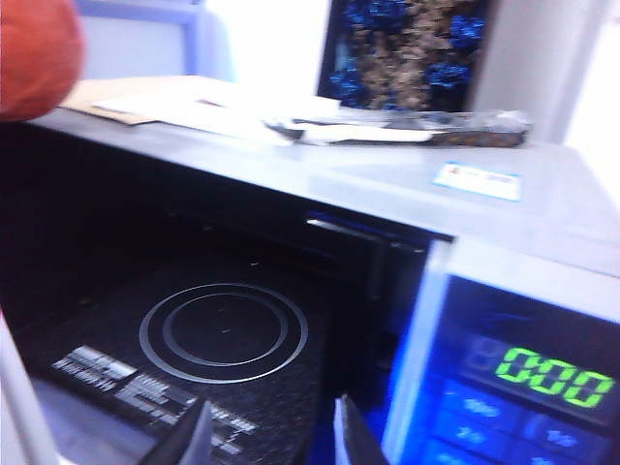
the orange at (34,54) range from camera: 0.205 m
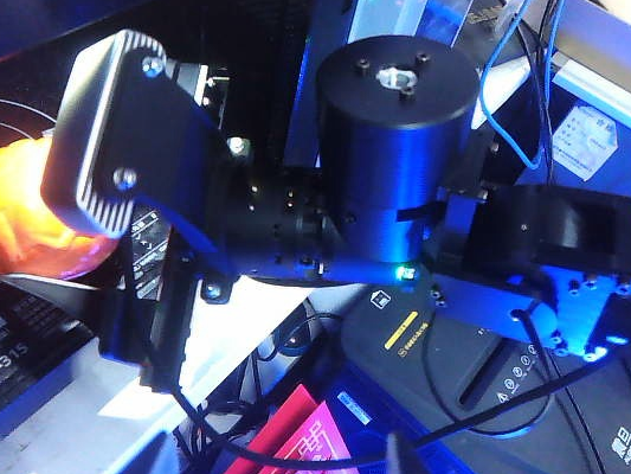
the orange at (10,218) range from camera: 0.262 m
